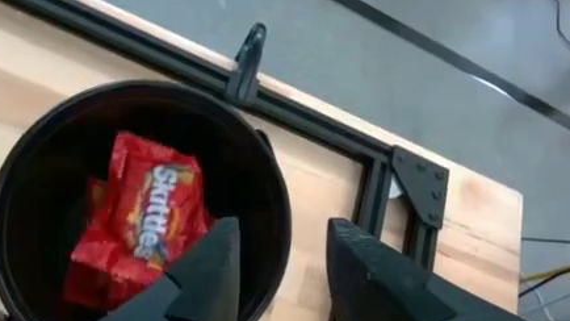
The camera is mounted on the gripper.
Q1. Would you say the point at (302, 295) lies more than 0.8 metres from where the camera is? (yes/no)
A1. no

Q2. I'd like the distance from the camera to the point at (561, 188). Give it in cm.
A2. 174.9 centimetres, roughly.

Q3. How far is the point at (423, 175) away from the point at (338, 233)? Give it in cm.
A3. It comes to 31.9 centimetres.

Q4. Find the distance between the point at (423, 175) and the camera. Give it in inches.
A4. About 15.5 inches from the camera.

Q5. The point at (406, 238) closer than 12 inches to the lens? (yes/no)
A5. no

